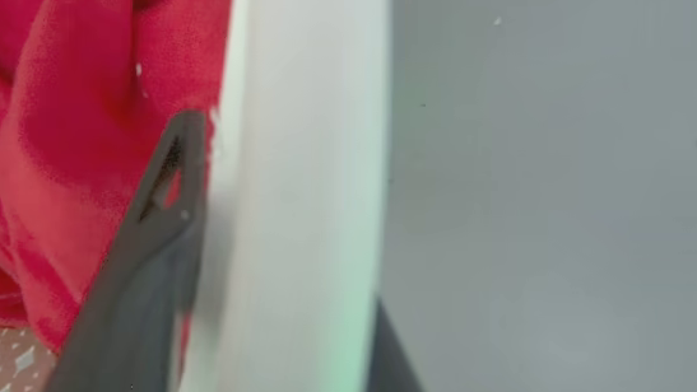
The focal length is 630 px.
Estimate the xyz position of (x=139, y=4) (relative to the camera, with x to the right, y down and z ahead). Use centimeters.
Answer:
(-4.7, -4.3, 13.3)

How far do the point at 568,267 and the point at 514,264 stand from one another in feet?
0.06

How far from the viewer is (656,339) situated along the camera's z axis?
0.847 ft

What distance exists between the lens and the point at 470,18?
0.749ft

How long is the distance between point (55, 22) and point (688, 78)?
20.9 centimetres

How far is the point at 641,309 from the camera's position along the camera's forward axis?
0.839 ft

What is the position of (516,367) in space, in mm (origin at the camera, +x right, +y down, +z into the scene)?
(60, 62, 262)

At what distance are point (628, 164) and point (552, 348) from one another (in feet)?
0.24

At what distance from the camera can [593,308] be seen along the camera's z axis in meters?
0.26

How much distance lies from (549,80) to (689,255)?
0.256ft

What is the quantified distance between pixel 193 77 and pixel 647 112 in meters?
0.17

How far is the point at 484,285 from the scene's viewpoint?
0.834 ft

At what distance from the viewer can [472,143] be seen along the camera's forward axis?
24.0cm

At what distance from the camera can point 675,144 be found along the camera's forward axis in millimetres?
241

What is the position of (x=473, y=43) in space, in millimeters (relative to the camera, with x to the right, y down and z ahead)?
(43, -54, 231)

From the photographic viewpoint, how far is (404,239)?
25.0 centimetres

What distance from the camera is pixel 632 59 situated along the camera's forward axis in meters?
0.23

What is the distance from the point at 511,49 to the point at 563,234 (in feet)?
0.23
